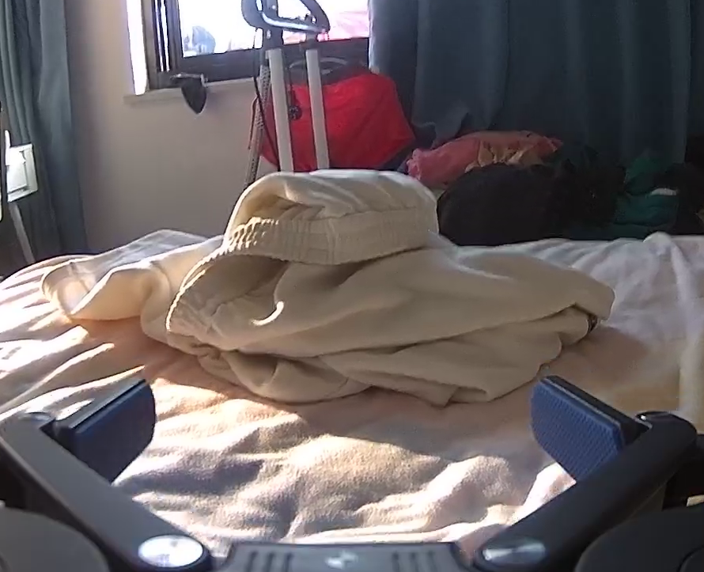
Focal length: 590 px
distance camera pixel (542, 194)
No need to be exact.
I'd say 114 centimeters.

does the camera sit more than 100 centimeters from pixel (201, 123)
yes

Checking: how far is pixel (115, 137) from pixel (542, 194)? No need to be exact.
approx 143 centimeters

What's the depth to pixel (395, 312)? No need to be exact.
Approximately 47 centimeters.

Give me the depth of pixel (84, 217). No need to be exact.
194 centimeters, roughly.

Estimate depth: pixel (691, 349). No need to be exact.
Estimated at 47 centimeters.

